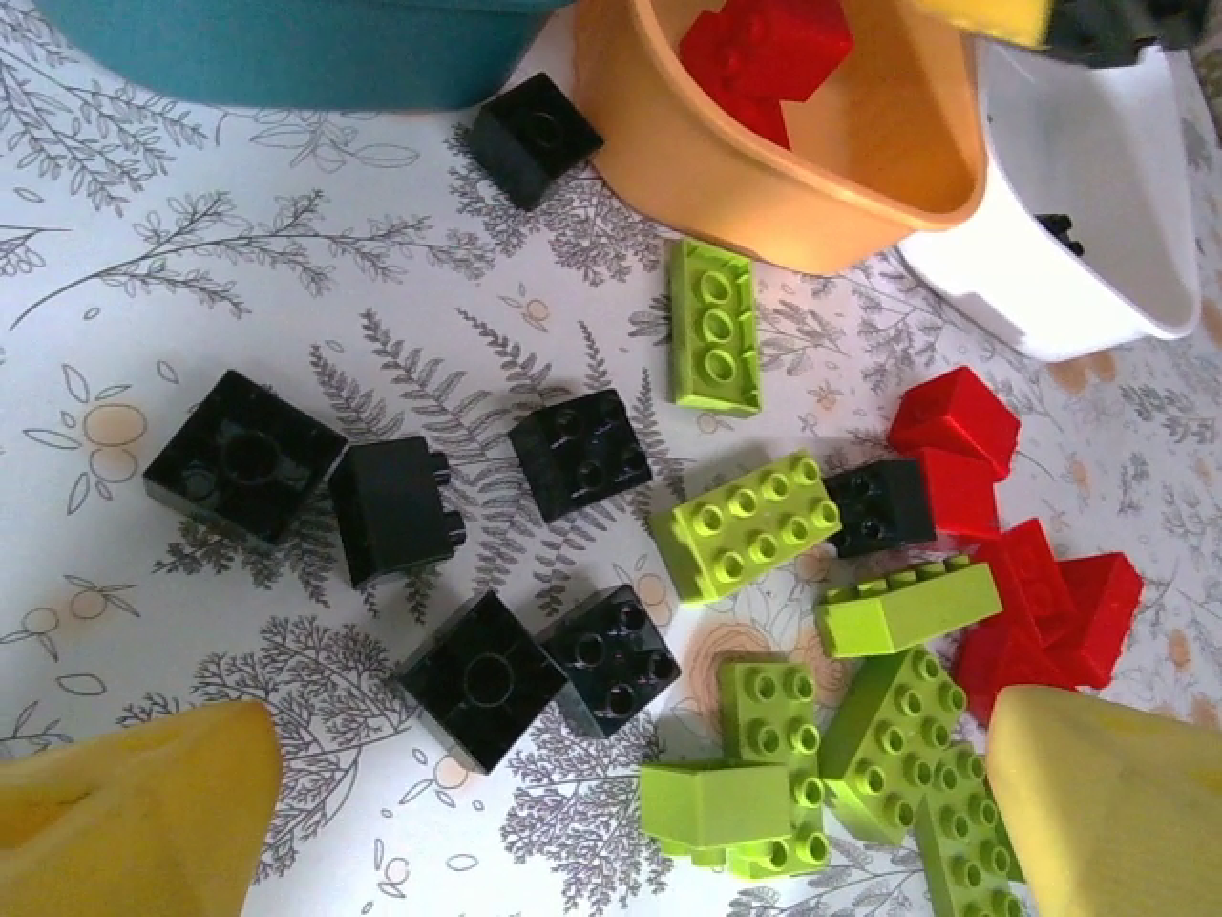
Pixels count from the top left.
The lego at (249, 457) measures 0.031 m across.
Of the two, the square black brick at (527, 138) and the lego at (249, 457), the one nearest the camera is the lego.
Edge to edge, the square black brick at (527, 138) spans 0.036 m.
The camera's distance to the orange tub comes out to 0.329 m.
